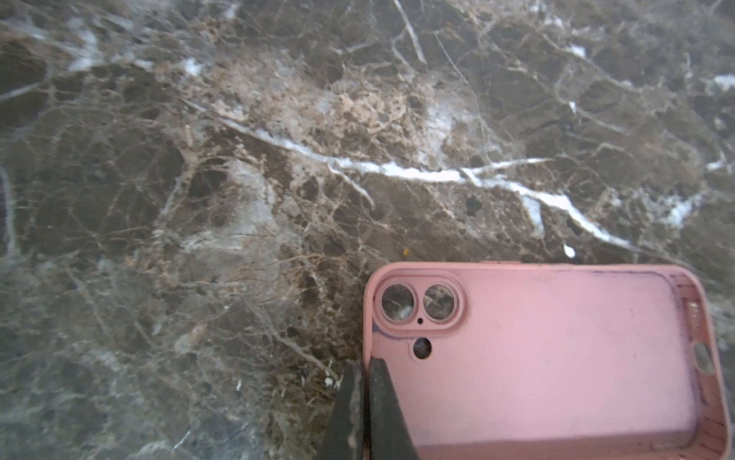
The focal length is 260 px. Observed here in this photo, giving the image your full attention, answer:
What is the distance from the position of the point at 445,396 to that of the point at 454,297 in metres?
0.036

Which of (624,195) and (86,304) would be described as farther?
(624,195)

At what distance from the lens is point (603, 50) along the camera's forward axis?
0.144 metres

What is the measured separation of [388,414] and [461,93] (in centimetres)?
13.1

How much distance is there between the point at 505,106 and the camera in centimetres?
13.0

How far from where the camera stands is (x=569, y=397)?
0.109 meters

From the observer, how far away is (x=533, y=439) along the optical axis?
10.5 cm

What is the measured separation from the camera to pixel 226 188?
108mm

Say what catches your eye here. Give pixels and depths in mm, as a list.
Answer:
- soft pink silicone phone case (557, 358): 111 mm

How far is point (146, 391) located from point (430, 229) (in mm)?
122

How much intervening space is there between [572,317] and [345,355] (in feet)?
0.333

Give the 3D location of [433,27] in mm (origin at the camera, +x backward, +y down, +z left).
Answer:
(-133, -98, -36)

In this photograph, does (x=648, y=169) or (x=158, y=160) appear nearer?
(x=158, y=160)

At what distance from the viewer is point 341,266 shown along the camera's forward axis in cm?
10.7

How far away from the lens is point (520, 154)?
4.96 inches

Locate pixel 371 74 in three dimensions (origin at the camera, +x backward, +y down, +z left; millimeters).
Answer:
(-125, -70, -4)

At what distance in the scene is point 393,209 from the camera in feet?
0.373
